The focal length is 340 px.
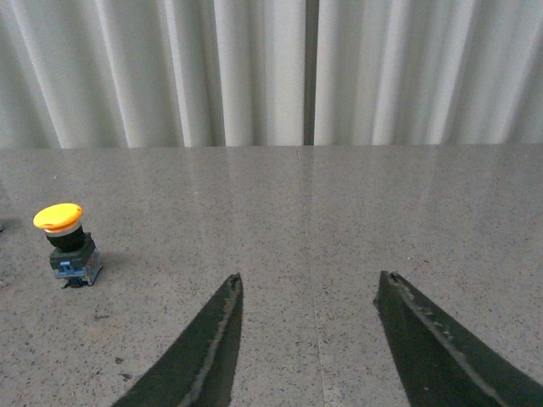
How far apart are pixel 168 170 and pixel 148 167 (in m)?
0.042

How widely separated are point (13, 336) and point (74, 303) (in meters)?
0.050

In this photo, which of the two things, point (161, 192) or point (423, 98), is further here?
point (423, 98)

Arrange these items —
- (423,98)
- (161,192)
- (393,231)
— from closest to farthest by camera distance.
(393,231) → (161,192) → (423,98)

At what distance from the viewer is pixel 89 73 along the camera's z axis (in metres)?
0.638

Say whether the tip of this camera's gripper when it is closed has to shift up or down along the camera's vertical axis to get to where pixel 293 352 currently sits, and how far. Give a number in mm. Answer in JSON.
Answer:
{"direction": "down", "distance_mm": 92}

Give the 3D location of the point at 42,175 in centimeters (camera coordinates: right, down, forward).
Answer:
(-38.3, -5.3, 56.0)

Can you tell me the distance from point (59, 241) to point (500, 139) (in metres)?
0.743

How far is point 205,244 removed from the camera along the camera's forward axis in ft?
1.275

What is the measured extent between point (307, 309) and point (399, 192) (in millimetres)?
266

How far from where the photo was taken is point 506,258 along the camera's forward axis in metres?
0.356

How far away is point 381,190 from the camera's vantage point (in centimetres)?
49.4

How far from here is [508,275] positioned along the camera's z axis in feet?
1.097

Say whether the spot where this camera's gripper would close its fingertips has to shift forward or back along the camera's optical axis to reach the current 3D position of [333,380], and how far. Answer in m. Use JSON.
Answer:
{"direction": "forward", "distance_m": 0.145}

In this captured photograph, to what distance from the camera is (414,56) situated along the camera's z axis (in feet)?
1.944

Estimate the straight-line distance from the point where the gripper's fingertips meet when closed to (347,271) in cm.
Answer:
25.7

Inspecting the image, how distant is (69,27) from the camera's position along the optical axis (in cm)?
59.0

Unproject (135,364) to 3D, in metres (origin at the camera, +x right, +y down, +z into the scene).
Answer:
(-0.106, 0.121, 0.259)

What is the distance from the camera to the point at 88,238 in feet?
1.096

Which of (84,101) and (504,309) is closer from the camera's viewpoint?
(504,309)

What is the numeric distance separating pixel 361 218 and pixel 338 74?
305 millimetres

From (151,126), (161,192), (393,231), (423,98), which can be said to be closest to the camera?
(393,231)

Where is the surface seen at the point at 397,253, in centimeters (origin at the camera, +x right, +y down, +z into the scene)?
(13.7, 5.0, 36.8)

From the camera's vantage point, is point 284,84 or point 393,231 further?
point 284,84

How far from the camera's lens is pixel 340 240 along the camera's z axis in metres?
0.390

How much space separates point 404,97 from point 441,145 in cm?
12.1

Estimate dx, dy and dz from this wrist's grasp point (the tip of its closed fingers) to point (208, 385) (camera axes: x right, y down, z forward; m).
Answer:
(-0.020, 0.012, -0.035)
